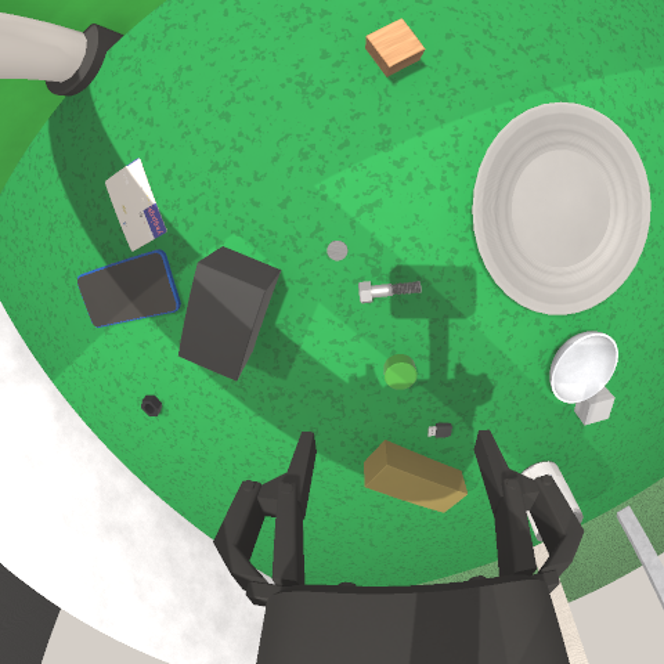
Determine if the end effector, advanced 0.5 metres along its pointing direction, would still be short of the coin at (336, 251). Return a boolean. false
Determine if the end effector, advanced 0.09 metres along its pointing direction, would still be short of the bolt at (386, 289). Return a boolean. true
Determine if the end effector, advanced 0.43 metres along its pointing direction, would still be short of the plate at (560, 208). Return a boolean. false
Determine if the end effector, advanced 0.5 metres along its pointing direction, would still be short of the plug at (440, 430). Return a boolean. false
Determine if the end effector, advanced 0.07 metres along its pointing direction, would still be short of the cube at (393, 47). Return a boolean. true
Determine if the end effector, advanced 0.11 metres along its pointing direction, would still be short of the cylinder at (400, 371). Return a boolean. true
